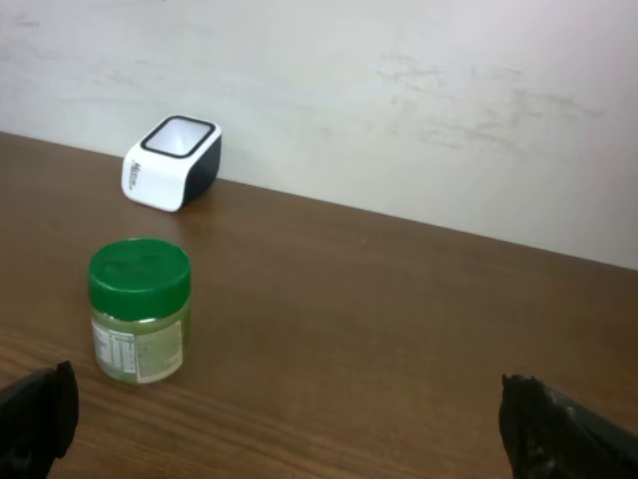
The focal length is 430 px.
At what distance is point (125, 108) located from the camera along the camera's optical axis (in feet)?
2.006

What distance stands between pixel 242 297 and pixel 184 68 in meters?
0.354

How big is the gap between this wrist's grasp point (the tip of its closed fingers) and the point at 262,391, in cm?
23.0

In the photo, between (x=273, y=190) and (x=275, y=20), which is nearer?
(x=275, y=20)

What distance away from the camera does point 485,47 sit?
508 mm

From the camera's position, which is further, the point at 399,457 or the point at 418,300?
the point at 418,300

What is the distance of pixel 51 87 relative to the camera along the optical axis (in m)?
0.615

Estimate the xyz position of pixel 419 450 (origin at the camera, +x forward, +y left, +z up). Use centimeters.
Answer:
(29.4, -6.6, -14.0)

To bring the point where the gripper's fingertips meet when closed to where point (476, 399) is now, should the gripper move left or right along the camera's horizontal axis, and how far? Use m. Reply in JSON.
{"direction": "right", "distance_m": 0.130}

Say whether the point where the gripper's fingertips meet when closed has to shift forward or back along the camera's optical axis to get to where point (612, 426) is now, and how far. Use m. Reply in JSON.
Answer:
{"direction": "back", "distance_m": 0.020}

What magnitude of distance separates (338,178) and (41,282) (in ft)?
1.276

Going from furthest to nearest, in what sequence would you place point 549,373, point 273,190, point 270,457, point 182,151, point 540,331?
point 273,190 > point 182,151 > point 540,331 > point 549,373 > point 270,457

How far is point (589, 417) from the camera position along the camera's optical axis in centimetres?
7.7

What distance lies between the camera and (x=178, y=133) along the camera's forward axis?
546 mm

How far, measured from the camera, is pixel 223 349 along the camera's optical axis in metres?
0.338

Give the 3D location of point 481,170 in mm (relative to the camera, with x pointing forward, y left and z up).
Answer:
(575, -208, 88)

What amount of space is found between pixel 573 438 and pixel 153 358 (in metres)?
0.260

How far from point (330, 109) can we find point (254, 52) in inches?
4.82

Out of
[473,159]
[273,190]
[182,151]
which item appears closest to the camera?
[182,151]

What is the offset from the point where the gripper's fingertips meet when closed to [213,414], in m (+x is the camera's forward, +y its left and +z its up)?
(0.190, 0.062, -0.083)

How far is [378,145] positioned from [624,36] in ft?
0.911

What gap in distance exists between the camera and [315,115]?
1.886ft

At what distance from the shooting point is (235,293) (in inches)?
15.95

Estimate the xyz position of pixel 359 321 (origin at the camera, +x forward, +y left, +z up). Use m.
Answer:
(0.404, -0.036, -0.075)

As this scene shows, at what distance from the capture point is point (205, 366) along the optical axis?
319 millimetres

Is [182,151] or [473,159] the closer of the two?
[182,151]

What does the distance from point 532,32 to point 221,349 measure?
1.539ft
